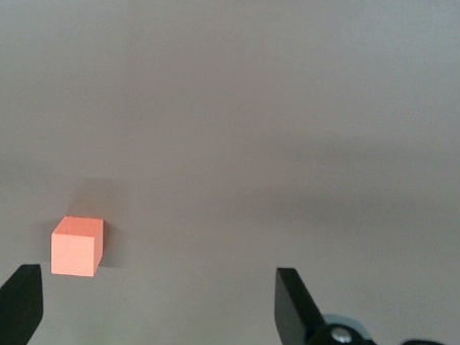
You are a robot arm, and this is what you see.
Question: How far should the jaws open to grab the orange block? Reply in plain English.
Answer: Somewhere near 7.1 centimetres.

